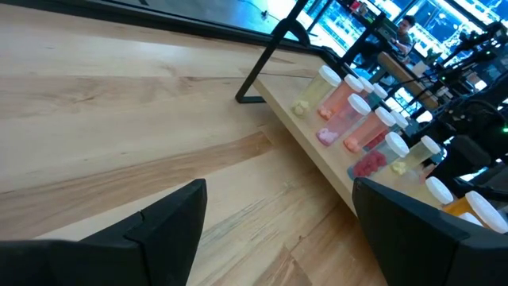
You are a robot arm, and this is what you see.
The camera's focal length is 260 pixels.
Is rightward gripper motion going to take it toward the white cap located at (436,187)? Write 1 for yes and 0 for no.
1
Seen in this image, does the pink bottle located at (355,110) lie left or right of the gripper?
right
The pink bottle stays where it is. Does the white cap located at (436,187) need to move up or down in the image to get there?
up
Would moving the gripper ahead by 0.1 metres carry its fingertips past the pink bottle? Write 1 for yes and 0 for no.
0
